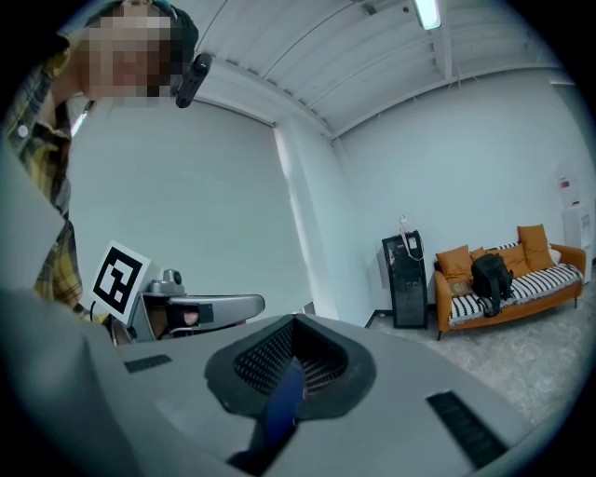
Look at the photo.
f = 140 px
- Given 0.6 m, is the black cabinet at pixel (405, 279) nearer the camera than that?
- Nope
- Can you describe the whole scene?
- The photo shows a room with pale walls and a white ceiling, seen through a wide fisheye lens. A person with a blurred face is at the left, near a grey device with a black and white square marker. On the right, an orange-brown sofa with cushions and a black bag stands near a tall black cabinet.
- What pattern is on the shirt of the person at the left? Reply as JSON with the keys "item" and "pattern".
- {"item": "shirt", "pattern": "plaid"}
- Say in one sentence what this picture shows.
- A fisheye view from a grey gripper device shows a person close by on the left and a room with a sofa against a white wall.
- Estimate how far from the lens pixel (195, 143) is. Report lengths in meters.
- Approximately 0.71 m
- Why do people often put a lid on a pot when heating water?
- A lid keeps the heat in, so the water boils sooner.
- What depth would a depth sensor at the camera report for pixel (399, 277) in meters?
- Approximately 1.22 m
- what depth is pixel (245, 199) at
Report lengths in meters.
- Approximately 0.93 m
